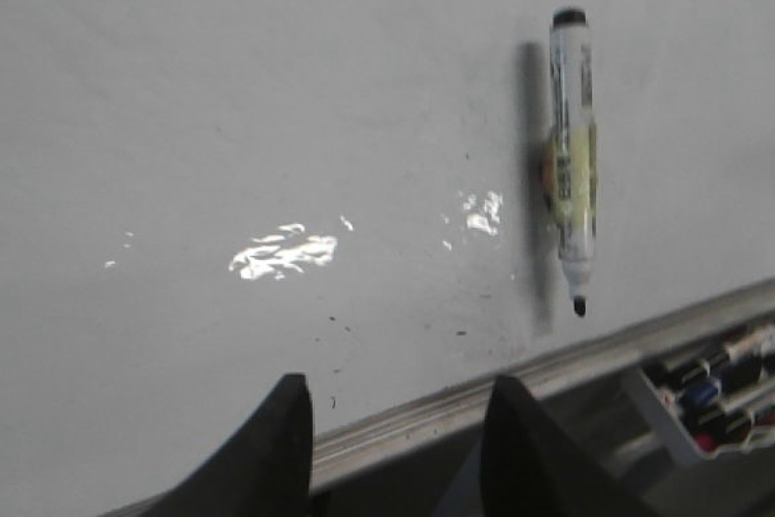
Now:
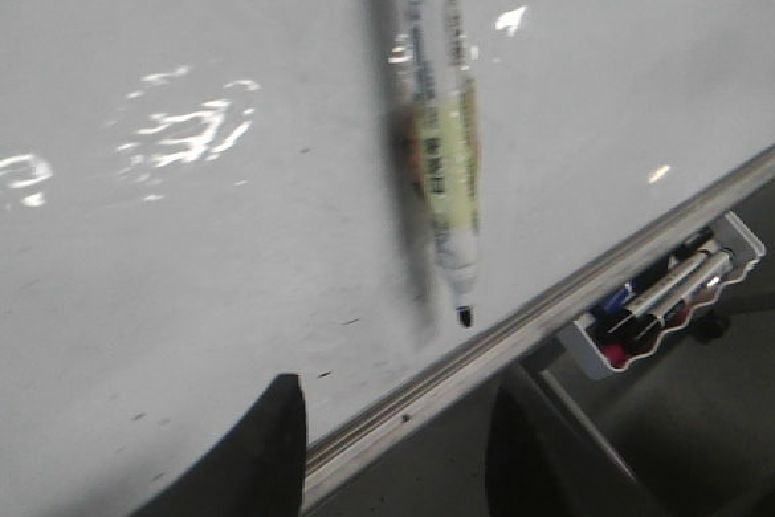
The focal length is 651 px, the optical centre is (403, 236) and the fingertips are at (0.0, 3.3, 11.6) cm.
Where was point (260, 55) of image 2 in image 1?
[445, 83]
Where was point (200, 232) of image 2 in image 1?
[390, 194]
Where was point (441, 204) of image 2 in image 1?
[567, 208]
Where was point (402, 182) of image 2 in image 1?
[533, 198]
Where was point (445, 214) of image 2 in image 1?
[569, 215]
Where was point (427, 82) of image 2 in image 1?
[563, 115]
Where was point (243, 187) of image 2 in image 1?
[422, 171]
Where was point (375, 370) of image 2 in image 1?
[499, 343]
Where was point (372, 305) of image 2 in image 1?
[502, 288]
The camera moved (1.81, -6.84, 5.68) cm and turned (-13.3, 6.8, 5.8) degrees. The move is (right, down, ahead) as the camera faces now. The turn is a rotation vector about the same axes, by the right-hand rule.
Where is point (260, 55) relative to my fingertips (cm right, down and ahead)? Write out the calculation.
In image 1: (445, 83)
Lens distortion: small
Without the rotation = (445, 83) rotated by (13.3, -6.8, -5.8) degrees = (342, -89)
Disparity in y = -89 − 55 = -144 px
Pixels from centre = -89 − 236 = -325 px
Depth = (focal length × move down − pixels from centre × move ahead) ÷ disparity = (651 × (-6.84) − (-325) × 5.68) ÷ (-144) = (-4452.84 − (-1846)) ÷ (-144) = -2606.84 ÷ (-144) = 18.1 cm
Right of the camera = (x − centre x) × depth ÷ focal length = (260 − 403) × 18.1 ÷ 651 = -4.0 cm
Down from the camera = (y − centre y) × depth ÷ focal length = (55 − 236) × 18.1 ÷ 651 = -5.0 cm
From the fingertips = (right, down, depth) − fingertips = (-4.0, -5.0, 18.1) − (0.0, 3.3, 11.6) = (-4.0, -8.3, 6.5) cm
Would the fingertips close on that exact spot? no
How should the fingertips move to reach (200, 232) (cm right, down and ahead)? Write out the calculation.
In image 1: (390, 194)
Lens distortion: small
Without the rotation = (390, 194) rotated by (13.3, -6.8, -5.8) degrees = (297, 42)
Disparity in y = 42 − 232 = -190 px
Pixels from centre = 42 − 236 = -194 px
Depth = (focal length × move down − pixels from centre × move ahead) ÷ disparity = (651 × (-6.84) − (-194) × 5.68) ÷ (-190) = (-4452.84 − (-1101.92)) ÷ (-190) = -3350.92 ÷ (-190) = 17.6 cm
Right of the camera = (x − centre x) × depth ÷ focal length = (200 − 403) × 17.6 ÷ 651 = -5.5 cm
Down from the camera = (y − centre y) × depth ÷ focal length = (232 − 236) × 17.6 ÷ 651 = -0.1 cm
From the fingertips = (right, down, depth) − fingertips = (-5.5, -0.1, 17.6) − (0.0, 3.3, 11.6) = (-5.5, -3.4, 6.0) cm
Would the fingertips close on that exact spot? no
